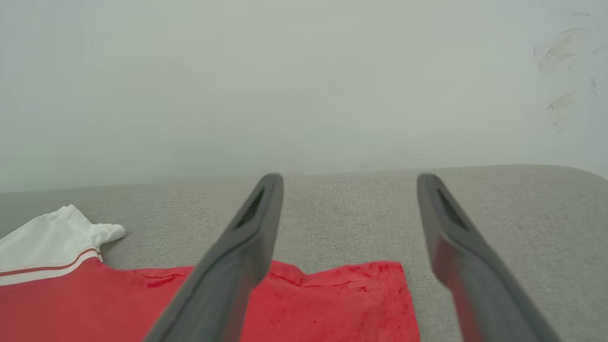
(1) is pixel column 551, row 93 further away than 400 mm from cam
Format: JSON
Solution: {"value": true}
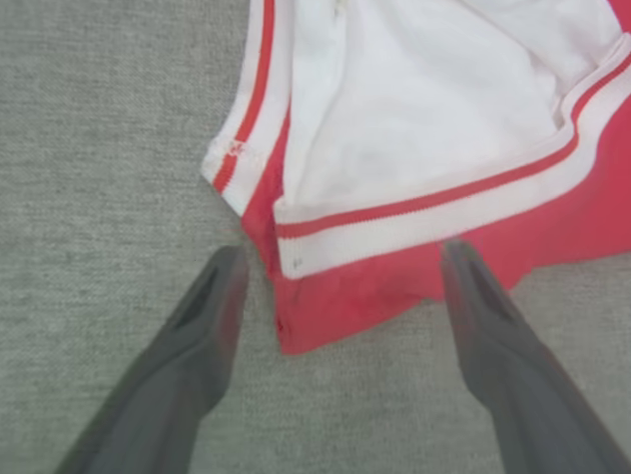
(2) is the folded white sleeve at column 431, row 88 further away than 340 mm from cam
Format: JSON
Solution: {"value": false}
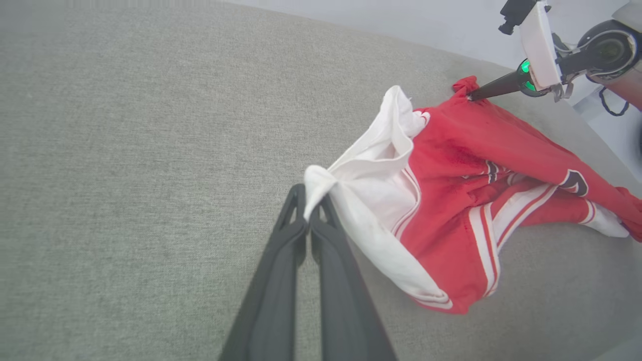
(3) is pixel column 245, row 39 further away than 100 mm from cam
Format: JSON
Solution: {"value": true}
